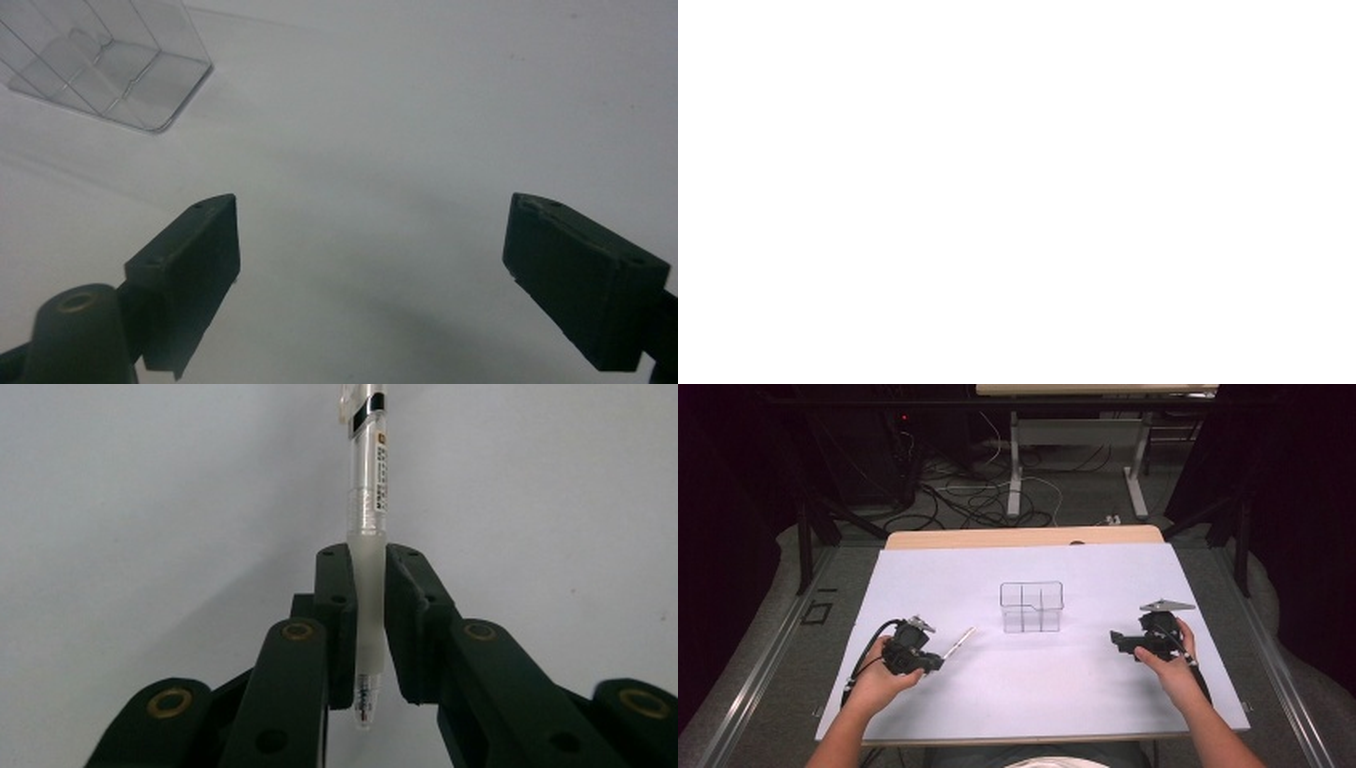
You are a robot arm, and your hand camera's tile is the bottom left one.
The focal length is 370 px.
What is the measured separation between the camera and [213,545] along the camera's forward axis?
14.2cm

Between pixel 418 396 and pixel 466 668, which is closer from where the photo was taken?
pixel 466 668

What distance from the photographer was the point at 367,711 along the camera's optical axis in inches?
4.11

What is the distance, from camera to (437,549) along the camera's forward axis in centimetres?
15.0

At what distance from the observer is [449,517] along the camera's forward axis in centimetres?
15.2

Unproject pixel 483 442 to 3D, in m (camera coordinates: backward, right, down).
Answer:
(-0.158, 0.063, -0.058)

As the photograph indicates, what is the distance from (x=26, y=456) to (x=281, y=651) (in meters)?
0.143

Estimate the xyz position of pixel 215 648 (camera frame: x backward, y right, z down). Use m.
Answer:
(-0.138, -0.046, 0.027)

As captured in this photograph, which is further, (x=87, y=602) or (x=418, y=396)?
(x=418, y=396)

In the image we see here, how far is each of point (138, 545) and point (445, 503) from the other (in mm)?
123

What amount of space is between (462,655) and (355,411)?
0.223 ft

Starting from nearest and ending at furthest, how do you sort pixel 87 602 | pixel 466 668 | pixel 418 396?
pixel 466 668
pixel 87 602
pixel 418 396

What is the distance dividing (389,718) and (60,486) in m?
0.154

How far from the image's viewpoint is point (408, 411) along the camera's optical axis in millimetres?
156

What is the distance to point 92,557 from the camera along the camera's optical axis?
13.8cm

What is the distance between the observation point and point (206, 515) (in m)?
0.143

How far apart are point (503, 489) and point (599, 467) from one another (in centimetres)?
4.7

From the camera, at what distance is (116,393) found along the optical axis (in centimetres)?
14.6

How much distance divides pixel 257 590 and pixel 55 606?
73mm

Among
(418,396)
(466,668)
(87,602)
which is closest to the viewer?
(466,668)

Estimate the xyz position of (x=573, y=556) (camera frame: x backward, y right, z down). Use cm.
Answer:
(-15.6, 10.0, -0.8)

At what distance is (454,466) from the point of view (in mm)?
155

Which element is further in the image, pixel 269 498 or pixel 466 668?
pixel 269 498
